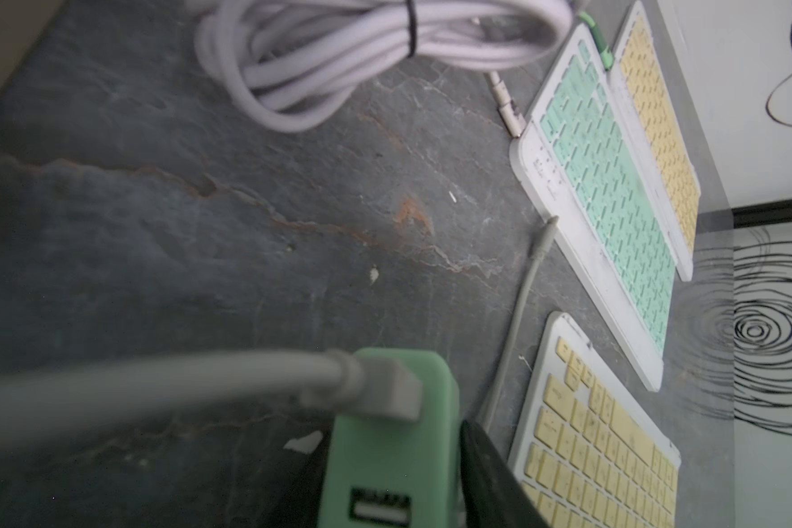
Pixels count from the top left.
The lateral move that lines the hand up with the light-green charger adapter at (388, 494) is 0.4 centimeters left.
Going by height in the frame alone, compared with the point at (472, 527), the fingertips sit higher.
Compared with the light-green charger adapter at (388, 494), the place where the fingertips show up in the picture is higher.
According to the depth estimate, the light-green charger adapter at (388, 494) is 6.5 centimeters from the camera.
